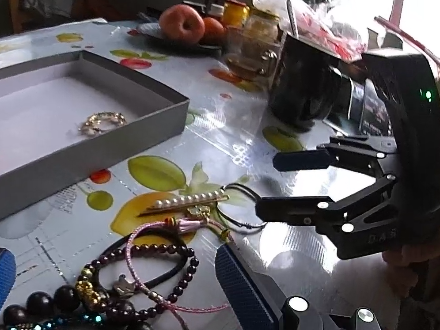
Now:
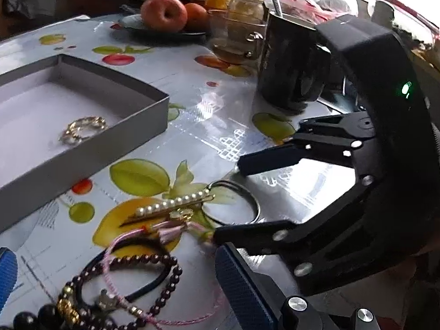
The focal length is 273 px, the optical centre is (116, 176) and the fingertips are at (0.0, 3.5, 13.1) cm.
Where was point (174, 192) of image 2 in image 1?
[190, 189]
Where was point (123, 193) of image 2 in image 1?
[140, 186]
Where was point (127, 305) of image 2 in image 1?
[147, 290]
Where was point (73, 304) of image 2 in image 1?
[92, 286]
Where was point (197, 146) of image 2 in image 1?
[211, 151]
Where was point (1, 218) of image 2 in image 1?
[16, 199]
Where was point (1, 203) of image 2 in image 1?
[17, 184]
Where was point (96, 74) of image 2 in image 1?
[116, 73]
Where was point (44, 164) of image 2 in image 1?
[62, 151]
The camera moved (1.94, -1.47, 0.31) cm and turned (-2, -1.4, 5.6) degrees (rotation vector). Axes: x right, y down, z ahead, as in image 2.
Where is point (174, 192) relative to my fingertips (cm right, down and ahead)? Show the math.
Match in image 1: (190, 189)
Lens distortion: small
Without the rotation = (190, 189) rotated by (2, 1.4, -5.6) degrees = (198, 172)
Disparity in x = 198 - 174 = 24 px
Pixels from centre = 198 - 116 = 82 px
Depth = (focal length * move right - pixels from centre * move ahead) / disparity = (273 * 1.94 - 82 * 0.31) / 24 = (529.62 - 25.42) / 24 = 504.2 / 24 = 21.0 cm
Right of the camera = (x - centre x) * depth / focal length = (174 - 116) * 21.0 / 273 = 4.5 cm
Down from the camera = (y - centre y) * depth / focal length = (192 - 176) * 21.0 / 273 = 1.2 cm
Offset = (right, down, depth) - fingertips = (4.5, 1.2, 21.0) - (0.0, 3.5, 13.1) = (4.5, -2.3, 7.9) cm
Between the fingers? no
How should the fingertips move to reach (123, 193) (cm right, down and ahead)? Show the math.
Match in image 1: (140, 186)
Lens distortion: small
Without the rotation = (140, 186) rotated by (2, 1.4, -5.6) degrees = (147, 174)
Disparity in x = 147 - 123 = 24 px
Pixels from centre = 147 - 116 = 31 px
Depth = (focal length * move right - pixels from centre * move ahead) / disparity = (273 * 1.94 - 31 * 0.31) / 24 = (529.62 - 9.61) / 24 = 520.01 / 24 = 21.7 cm
Right of the camera = (x - centre x) * depth / focal length = (123 - 116) * 21.7 / 273 = 0.6 cm
Down from the camera = (y - centre y) * depth / focal length = (193 - 176) * 21.7 / 273 = 1.4 cm
Offset = (right, down, depth) - fingertips = (0.6, 1.4, 21.7) - (0.0, 3.5, 13.1) = (0.6, -2.1, 8.6) cm
Between the fingers? no
